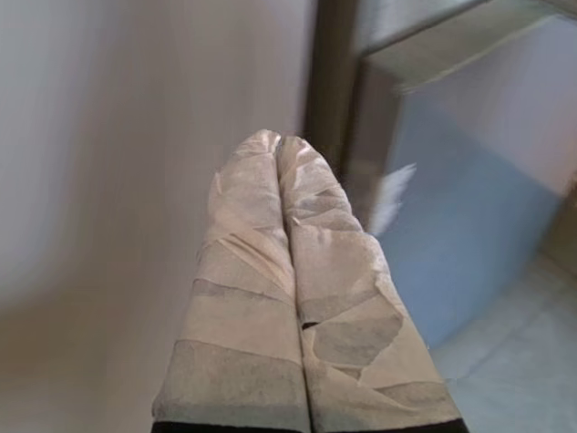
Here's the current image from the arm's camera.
| camera-to-point at x=396, y=199 distance | 24 in |
| measured depth of the point at x=505, y=273 | 47 in |
| real distance the point at x=372, y=120 to the point at x=505, y=273 | 30 in |
| the point at x=569, y=237 depth value | 56 in |
| far object the point at x=548, y=202 vs the point at x=372, y=120 | The point at x=548, y=202 |
| the point at x=419, y=156 depth | 23 in |
| the point at x=248, y=53 distance to camera | 18 in |
